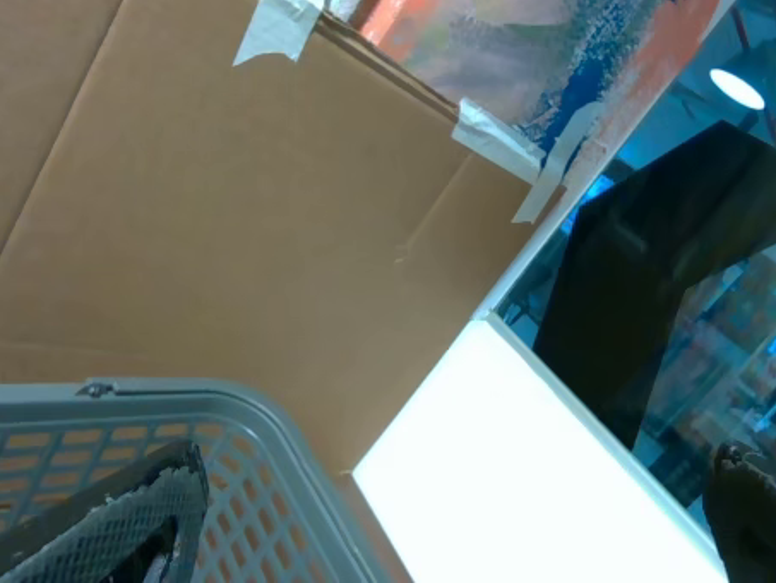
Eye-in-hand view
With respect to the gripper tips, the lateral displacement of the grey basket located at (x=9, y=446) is 31.7 centimetres left.
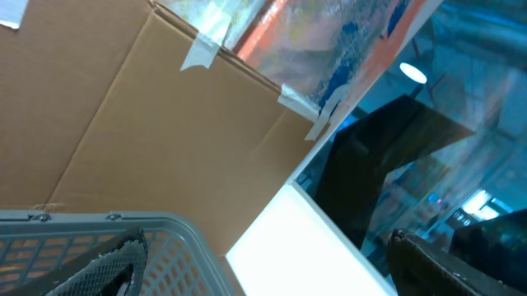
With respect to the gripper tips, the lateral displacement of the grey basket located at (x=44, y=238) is 31.8 centimetres left.
